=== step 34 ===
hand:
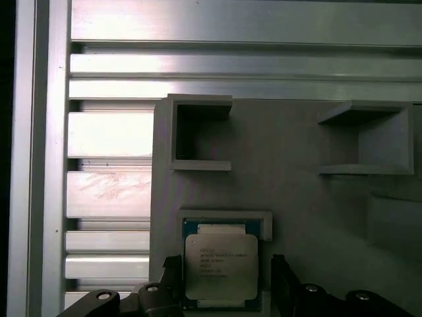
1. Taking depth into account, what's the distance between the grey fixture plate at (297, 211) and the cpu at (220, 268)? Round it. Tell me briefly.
I'd say 6 cm.
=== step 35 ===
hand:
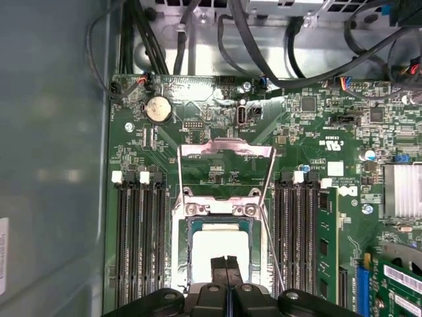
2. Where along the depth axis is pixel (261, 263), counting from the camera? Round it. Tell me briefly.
Roughly 21 cm from the viewpoint.
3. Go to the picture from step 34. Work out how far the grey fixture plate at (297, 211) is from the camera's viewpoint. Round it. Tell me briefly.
I'd estimate 17 cm.
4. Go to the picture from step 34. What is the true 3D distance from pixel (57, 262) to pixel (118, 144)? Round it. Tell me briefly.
My estimate is 9 cm.
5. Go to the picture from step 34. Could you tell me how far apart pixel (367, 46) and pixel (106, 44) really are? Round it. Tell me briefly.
Looks like 18 cm.
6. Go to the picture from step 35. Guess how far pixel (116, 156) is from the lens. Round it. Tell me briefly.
About 21 cm from the camera.
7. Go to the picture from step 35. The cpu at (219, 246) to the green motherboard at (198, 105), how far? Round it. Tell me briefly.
It's about 11 cm.
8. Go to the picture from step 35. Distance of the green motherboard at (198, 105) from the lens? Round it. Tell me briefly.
About 21 cm from the camera.
